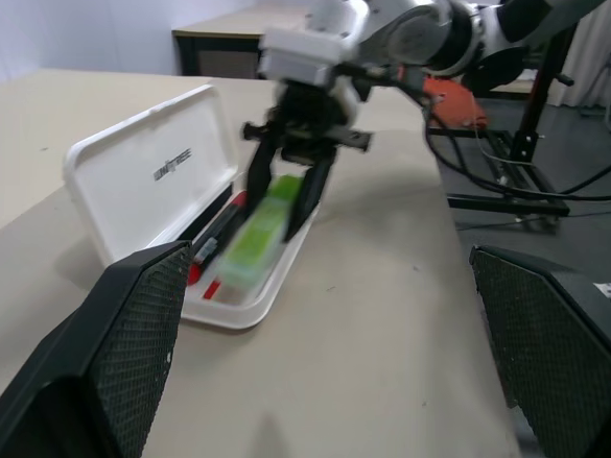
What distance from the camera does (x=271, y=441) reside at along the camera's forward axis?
7.10 inches

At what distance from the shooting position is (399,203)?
37.3cm

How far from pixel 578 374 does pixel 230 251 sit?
20.9 cm

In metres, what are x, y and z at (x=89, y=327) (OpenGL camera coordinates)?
(-0.033, -0.015, -0.062)

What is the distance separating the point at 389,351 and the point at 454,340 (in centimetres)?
4.0

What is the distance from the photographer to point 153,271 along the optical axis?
0.08 m

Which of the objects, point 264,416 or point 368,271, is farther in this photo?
point 368,271

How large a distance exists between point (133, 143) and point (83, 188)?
4.7 cm

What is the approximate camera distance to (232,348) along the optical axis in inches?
8.76

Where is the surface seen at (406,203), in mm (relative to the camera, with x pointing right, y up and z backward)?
(92, 23, -374)

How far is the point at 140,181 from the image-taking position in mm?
245

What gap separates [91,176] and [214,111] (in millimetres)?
126

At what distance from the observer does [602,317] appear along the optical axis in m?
0.06

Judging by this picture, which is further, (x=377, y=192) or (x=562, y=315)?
(x=377, y=192)

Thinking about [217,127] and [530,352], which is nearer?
[530,352]

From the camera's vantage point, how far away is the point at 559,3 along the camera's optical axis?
31.6 cm

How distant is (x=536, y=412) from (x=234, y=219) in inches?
10.30

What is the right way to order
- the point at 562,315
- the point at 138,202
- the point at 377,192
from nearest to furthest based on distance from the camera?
the point at 562,315 < the point at 138,202 < the point at 377,192

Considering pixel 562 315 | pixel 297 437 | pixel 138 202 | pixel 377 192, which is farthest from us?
pixel 377 192

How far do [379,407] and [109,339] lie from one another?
0.543 feet

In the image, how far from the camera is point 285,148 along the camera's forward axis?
29.2 cm

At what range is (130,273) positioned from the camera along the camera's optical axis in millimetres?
74

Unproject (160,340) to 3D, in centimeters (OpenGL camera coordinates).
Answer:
(-2.8, -2.2, -8.0)
